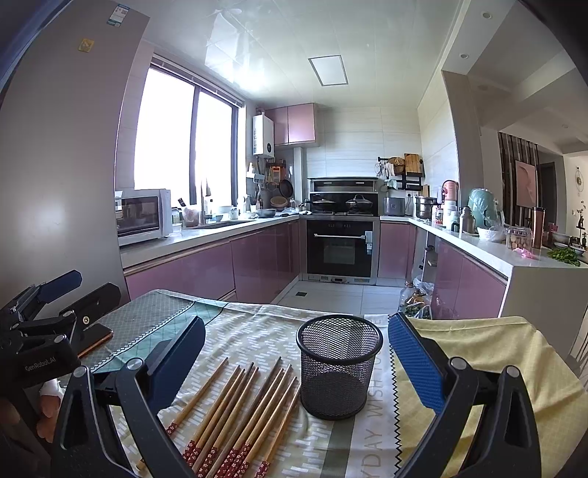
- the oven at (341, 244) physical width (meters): 0.8
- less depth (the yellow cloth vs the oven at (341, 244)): yellow cloth
